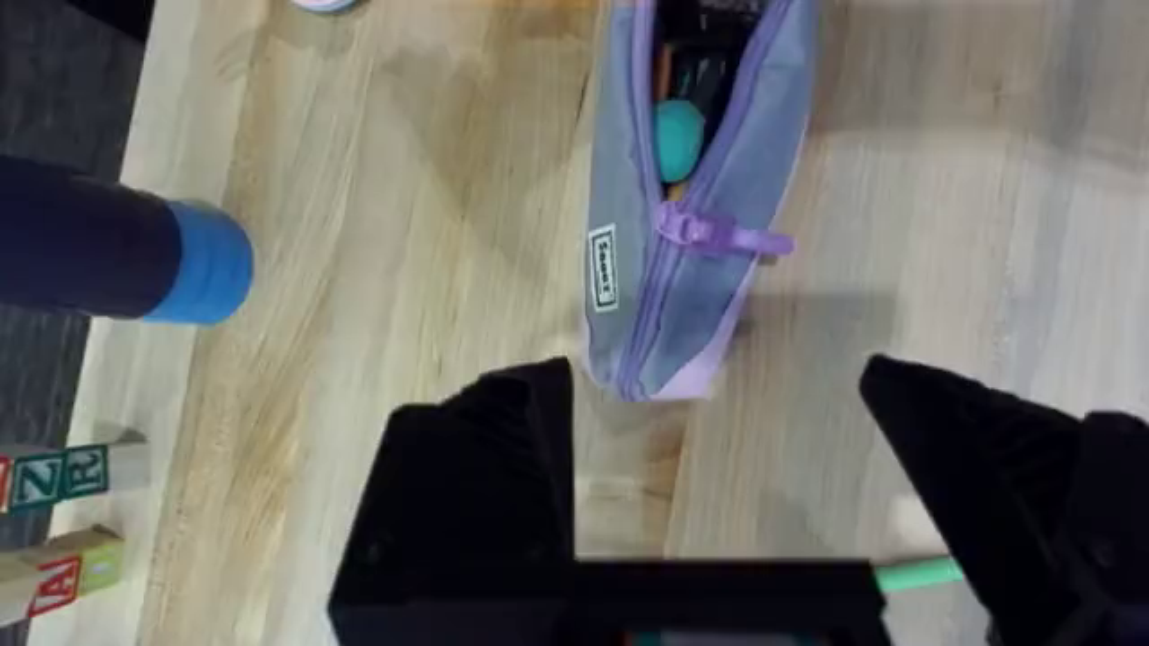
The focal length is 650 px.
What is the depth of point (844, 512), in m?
0.33
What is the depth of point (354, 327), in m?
0.40
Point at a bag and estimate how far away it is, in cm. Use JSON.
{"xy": [675, 250], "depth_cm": 26.0}
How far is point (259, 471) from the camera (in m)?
0.41
